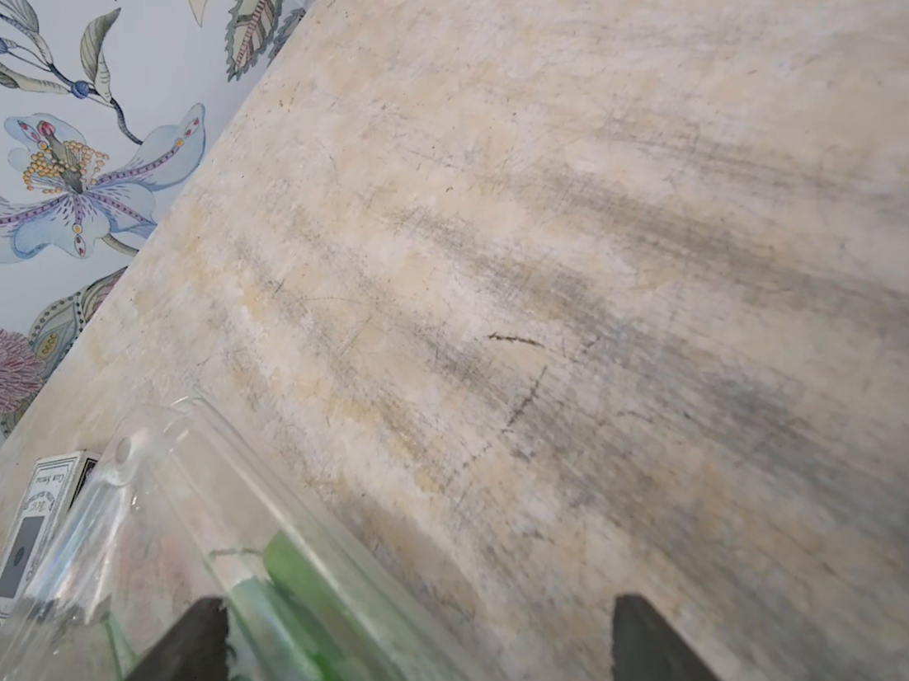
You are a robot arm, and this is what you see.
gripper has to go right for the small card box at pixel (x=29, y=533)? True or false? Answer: false
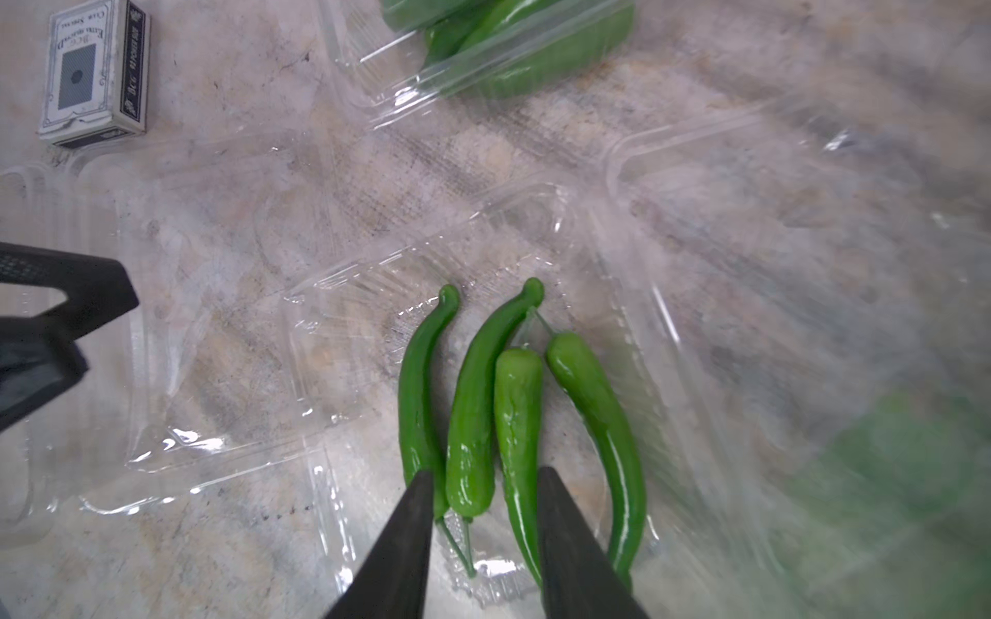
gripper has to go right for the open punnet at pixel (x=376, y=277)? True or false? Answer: false
